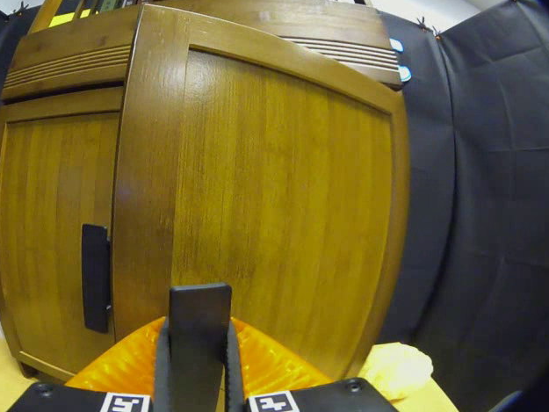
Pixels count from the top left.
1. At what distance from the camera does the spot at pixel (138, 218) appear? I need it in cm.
About 13.1 cm
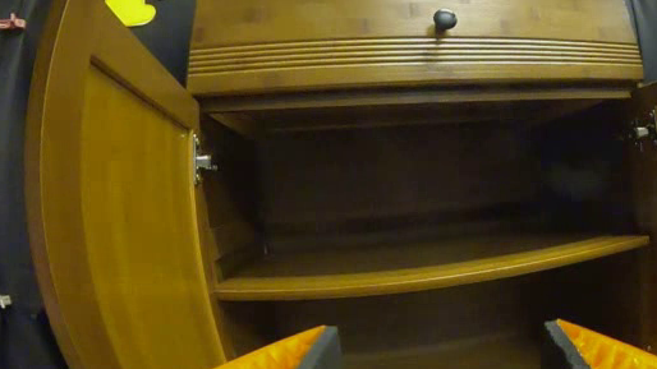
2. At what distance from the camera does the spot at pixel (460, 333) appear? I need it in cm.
About 78.5 cm
